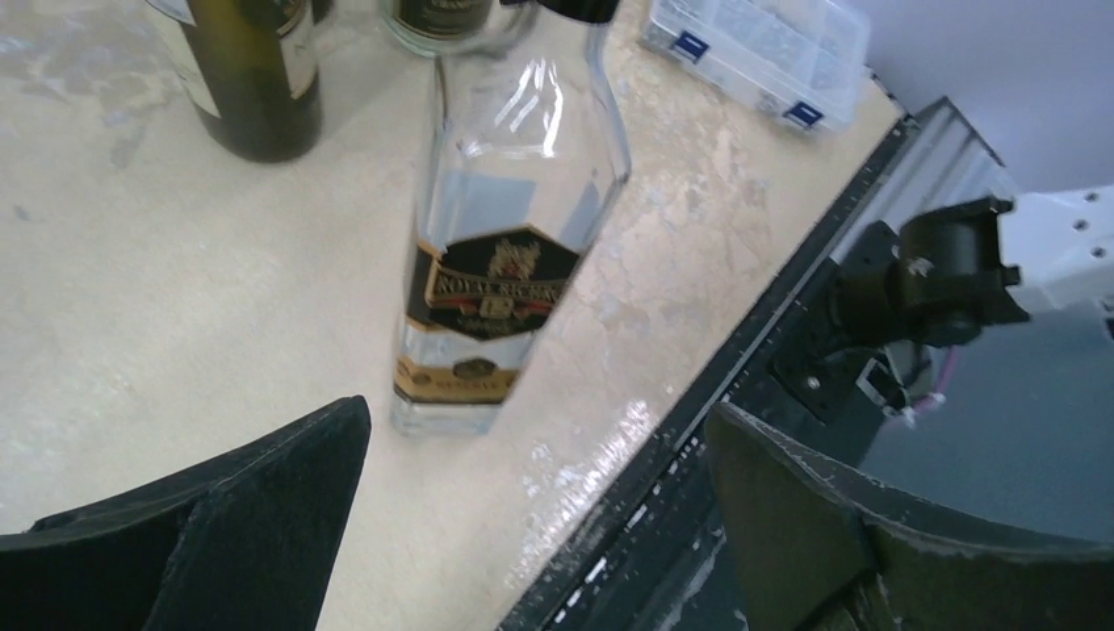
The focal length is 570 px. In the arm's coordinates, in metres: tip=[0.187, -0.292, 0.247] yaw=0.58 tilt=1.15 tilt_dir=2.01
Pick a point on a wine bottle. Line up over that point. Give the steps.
Wine bottle: at (520, 146)
Where the gripper would land: (443, 455)
Error right in the image ≈ -0.006 m, after correcting for the viewing angle (in raw pixels, the point is right of the landing spot)
Error up in the image ≈ 0.080 m
Image right, in the arm's axes = (cos(yaw), sin(yaw)) = (cos(0.58), sin(0.58)) = (0.836, 0.548)
Image up, in the arm's axes = (-sin(yaw), cos(yaw)) = (-0.548, 0.836)
Move = error right × image right + error up × image up = -0.006 × (0.836, 0.548) + 0.080 × (-0.548, 0.836) = (-0.049, 0.064) m
Target = tip + move = (0.187, -0.292) + (-0.049, 0.064) = (0.138, -0.228) m
Length of the move = √((-0.049)² + 0.064²) = 0.081 m
Lined up already (within 0.02 m)? 0.081 ≥ 0.02, so no
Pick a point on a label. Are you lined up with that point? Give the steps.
Label: at (493, 283)
Where the gripper would land: (443, 455)
Error right in the image ≈ -0.003 m
Error up in the image ≈ 0.055 m
Image right, in the arm's axes = (cos(yaw), sin(yaw)) = (cos(0.58), sin(0.58)) = (0.836, 0.548)
Image up, in the arm's axes = (-sin(yaw), cos(yaw)) = (-0.548, 0.836)
Move = error right × image right + error up × image up = -0.003 × (0.836, 0.548) + 0.055 × (-0.548, 0.836) = (-0.033, 0.044) m
Target = tip + move = (0.187, -0.292) + (-0.033, 0.044) = (0.154, -0.248) m
Length of the move = √((-0.033)² + 0.044²) = 0.055 m
Lined up (within 0.02 m)? 0.055 ≥ 0.02, so no
